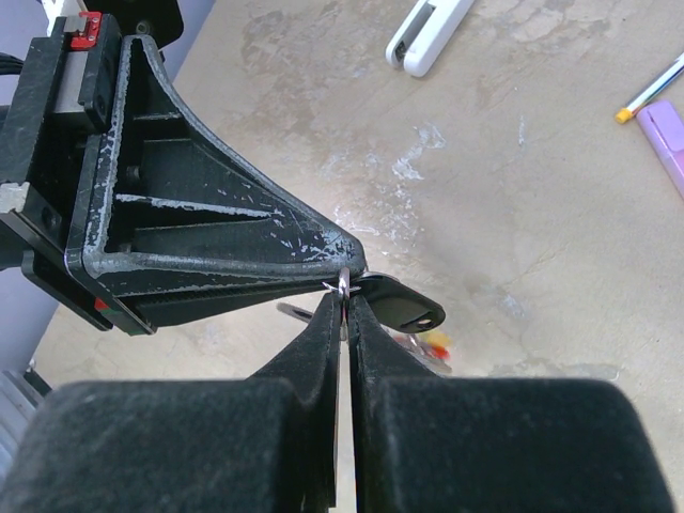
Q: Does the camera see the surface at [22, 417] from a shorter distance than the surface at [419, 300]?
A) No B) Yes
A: A
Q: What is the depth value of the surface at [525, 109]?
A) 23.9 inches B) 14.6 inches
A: B
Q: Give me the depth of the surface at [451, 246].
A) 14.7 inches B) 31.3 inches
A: A
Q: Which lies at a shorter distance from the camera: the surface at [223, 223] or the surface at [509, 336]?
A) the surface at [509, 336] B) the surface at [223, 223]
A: B
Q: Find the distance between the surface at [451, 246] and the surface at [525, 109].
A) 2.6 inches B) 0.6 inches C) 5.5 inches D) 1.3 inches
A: C
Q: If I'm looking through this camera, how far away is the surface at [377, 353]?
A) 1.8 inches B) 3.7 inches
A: B
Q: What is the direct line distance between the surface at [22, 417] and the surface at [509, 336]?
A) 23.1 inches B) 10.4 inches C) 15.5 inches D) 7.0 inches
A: A
